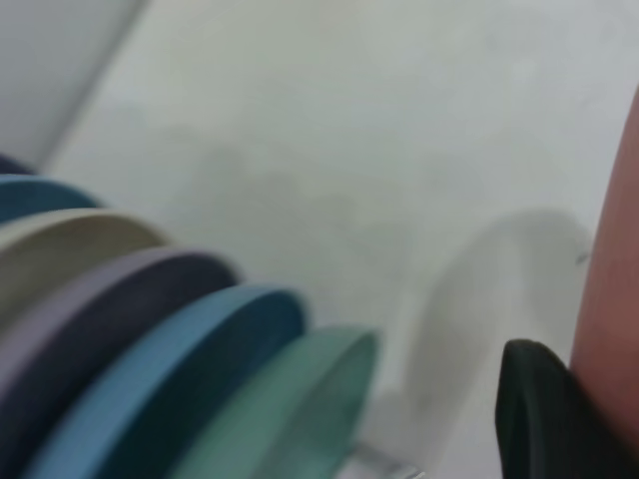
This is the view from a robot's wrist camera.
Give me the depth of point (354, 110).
41.9 centimeters
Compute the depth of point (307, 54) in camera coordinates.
43.6 centimeters
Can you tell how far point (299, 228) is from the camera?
39.9 centimeters
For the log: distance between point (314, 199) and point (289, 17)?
14.3 centimeters
